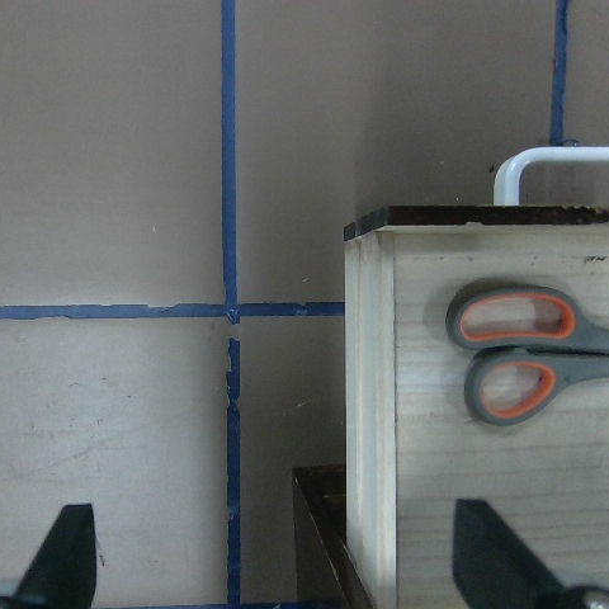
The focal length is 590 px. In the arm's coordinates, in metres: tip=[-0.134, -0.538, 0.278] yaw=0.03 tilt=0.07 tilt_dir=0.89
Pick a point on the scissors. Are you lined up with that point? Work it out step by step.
Scissors: pixel (534, 354)
Where the gripper would land: (225, 361)
Offset right in the picture ≈ 0.168 m
Offset up in the picture ≈ 0.018 m
Picture right, in the arm's axes = (cos(yaw), sin(yaw)) = (cos(0.03), sin(0.03)) = (1.000, 0.030)
Picture up, in the arm's axes = (-sin(yaw), cos(yaw)) = (-0.030, 1.000)
Move = offset right × picture right + offset up × picture up = 0.168 × (1.000, 0.030) + 0.018 × (-0.030, 1.000) = (0.167, 0.023) m
New position = tip + move = (-0.134, -0.538) + (0.167, 0.023) = (0.033, -0.515) m
Length of the move = √(0.167² + 0.023²) = 0.169 m
Lined up (within 0.02 m)? 0.169 ≥ 0.02, so no
